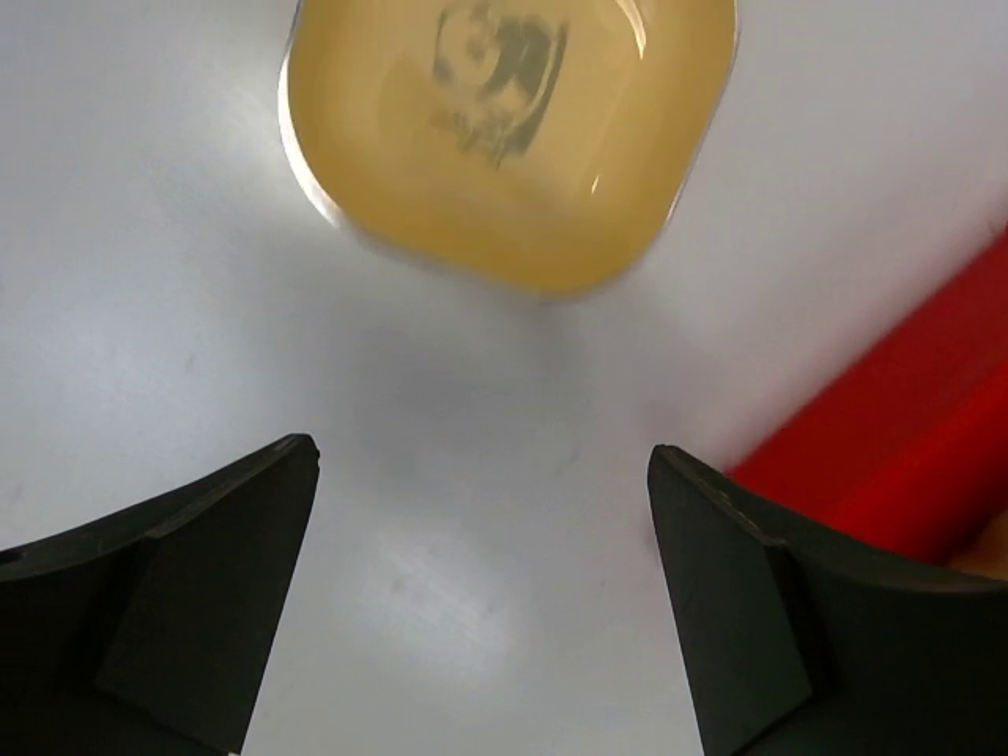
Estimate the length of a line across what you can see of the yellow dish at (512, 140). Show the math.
Actual span ≈ 16.0 cm
Edge pixels: (298, 147), (696, 147)
Apparent span = 696 − 298 = 398 px
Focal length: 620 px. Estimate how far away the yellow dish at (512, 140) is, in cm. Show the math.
Distance from the camera = focal length × actual span ÷ apparent span = 620 × 16.0 ÷ 398 = 24.9 cm
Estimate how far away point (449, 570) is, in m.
0.306
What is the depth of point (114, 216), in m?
0.230
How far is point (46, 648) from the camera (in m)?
0.064
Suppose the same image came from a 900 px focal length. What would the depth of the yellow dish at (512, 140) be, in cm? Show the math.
Distance from the camera = focal length × actual span ÷ apparent span = 900 × 16.0 ÷ 398 = 36.2 cm
